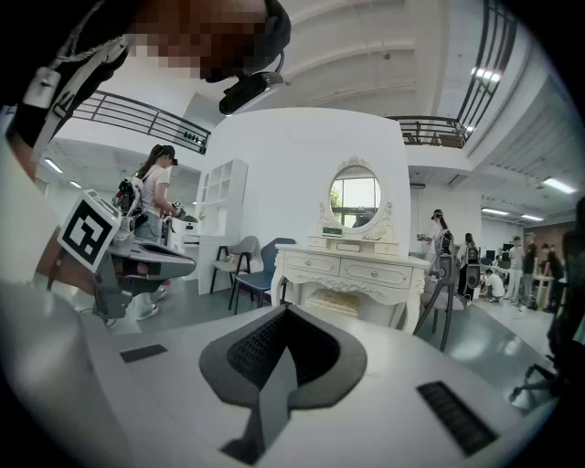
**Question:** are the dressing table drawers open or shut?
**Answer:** shut

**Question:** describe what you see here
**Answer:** A fisheye view over a gripper in a large white room, with a dressing table and mirror ahead, chairs beside it, and people working on both sides.

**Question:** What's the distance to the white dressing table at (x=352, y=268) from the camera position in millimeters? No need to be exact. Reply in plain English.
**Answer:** 661 millimetres from the camera.

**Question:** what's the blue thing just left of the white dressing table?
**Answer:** a blue chair

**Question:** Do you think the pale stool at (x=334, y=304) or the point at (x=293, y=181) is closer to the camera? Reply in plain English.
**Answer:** I'd say the pale stool at (x=334, y=304).

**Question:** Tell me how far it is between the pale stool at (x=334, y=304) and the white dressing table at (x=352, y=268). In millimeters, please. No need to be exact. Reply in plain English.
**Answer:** Best guess: 241 millimetres.

